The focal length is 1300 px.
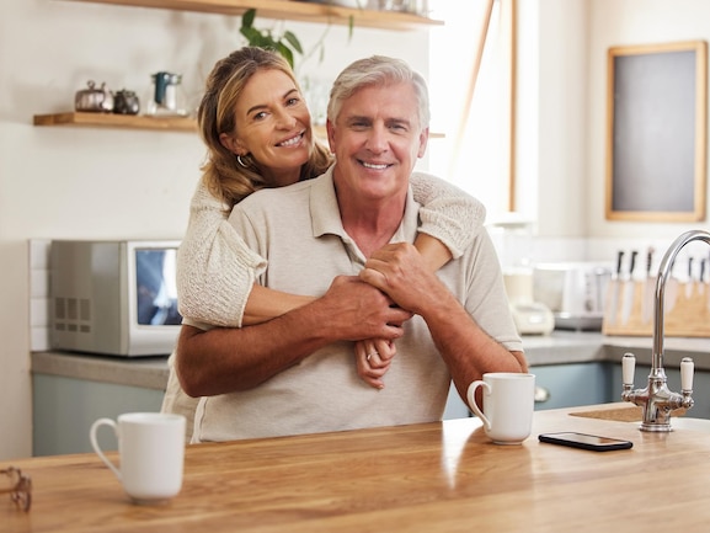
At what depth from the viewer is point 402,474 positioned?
73.8 inches

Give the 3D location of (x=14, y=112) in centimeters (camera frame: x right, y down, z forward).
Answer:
(-97, -44, 371)

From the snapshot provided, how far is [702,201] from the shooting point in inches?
199

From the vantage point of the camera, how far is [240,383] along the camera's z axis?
2.34 meters

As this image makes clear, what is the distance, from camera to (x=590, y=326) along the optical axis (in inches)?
186

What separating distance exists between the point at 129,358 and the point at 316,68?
1.21 meters

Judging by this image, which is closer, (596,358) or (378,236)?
(378,236)

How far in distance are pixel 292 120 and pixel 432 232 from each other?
1.29 ft

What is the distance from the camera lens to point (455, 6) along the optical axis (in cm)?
532

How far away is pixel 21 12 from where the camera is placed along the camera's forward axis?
370 centimetres

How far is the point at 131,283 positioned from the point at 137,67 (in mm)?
696

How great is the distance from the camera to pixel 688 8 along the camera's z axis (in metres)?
5.09

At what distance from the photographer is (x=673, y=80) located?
16.9 feet

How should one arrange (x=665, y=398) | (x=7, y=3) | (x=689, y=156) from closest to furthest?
(x=665, y=398)
(x=7, y=3)
(x=689, y=156)

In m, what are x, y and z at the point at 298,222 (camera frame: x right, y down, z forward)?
(-0.11, -0.08, 2.48)

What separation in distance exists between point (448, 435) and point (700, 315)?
242 cm

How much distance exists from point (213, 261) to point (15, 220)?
1.54 metres

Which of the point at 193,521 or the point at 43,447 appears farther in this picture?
the point at 43,447

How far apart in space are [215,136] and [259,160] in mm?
119

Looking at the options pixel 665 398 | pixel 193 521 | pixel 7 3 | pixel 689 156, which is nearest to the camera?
pixel 193 521

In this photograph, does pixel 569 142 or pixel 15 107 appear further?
pixel 569 142

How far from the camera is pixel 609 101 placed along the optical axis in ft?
17.7

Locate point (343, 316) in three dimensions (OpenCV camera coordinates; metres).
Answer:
(-0.02, 0.09, 2.34)
